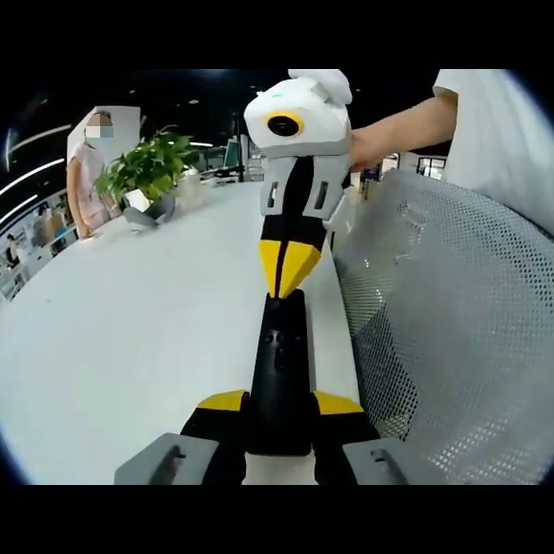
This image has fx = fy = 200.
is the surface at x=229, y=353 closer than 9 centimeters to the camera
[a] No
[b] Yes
a
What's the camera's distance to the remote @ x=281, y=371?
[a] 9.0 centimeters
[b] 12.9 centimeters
b
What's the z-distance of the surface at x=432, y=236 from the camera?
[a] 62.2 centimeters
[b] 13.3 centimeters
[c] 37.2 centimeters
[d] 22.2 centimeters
b
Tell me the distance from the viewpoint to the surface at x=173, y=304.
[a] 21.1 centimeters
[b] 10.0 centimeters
a
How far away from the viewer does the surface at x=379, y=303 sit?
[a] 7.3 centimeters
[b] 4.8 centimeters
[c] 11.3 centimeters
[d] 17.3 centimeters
d
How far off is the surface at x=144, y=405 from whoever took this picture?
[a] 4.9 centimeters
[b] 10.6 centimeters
b
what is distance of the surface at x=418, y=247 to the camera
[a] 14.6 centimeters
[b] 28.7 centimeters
a
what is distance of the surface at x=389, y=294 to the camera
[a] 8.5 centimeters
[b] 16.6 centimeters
b
